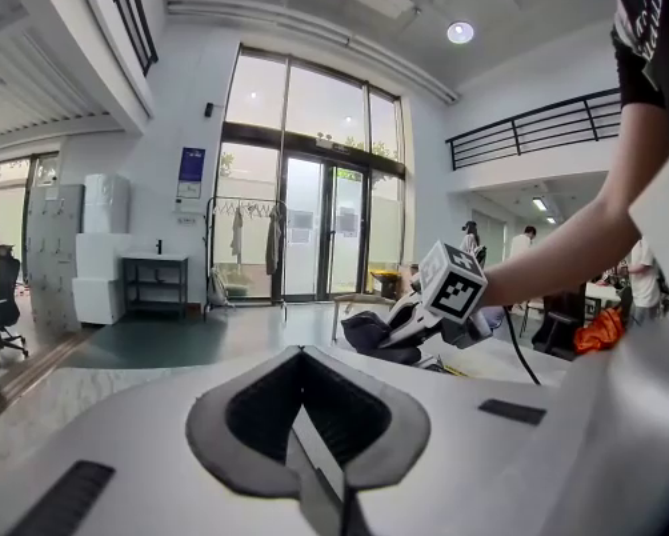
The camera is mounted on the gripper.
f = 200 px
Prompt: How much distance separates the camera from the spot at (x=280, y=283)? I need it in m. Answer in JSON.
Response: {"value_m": 2.90}

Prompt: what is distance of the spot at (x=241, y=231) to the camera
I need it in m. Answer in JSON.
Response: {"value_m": 2.27}

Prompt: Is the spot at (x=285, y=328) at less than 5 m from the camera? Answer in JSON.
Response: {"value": true}

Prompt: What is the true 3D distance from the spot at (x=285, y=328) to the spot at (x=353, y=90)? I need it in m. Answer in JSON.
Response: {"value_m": 4.33}

